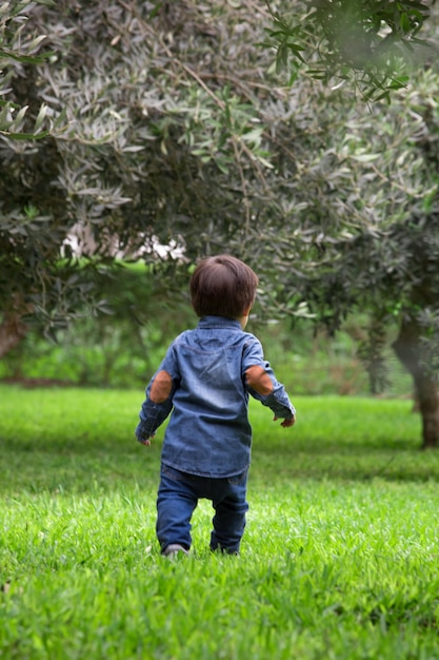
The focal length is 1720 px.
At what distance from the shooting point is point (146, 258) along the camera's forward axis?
1561cm

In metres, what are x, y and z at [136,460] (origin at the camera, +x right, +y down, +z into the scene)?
(-0.96, 1.50, 19.91)

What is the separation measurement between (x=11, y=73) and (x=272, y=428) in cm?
2022

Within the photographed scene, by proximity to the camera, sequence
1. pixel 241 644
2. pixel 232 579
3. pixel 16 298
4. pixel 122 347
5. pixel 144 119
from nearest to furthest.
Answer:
pixel 241 644 < pixel 232 579 < pixel 144 119 < pixel 16 298 < pixel 122 347

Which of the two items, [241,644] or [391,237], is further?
[391,237]

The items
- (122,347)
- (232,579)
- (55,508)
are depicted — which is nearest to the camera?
(232,579)

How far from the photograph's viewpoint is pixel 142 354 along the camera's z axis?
43766 mm

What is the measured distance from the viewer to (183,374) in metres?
7.57

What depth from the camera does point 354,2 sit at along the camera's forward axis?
6544mm

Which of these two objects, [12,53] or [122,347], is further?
[122,347]

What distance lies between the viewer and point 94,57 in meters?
14.0

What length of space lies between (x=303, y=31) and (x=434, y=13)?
426 inches

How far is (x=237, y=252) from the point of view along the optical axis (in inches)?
562

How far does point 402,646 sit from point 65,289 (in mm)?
9239

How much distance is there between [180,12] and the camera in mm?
15294

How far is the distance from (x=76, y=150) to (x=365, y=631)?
745 centimetres

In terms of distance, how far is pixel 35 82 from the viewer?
13.2 m

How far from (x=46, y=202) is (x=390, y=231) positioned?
370 centimetres

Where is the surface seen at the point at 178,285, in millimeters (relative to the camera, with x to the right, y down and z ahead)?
(-379, -413, 15882)

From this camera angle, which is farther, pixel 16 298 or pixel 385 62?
pixel 16 298

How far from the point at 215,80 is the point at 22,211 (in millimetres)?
2135

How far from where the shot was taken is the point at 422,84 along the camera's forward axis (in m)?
14.9

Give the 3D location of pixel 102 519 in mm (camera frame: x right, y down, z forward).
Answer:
(-690, 1115, 10163)
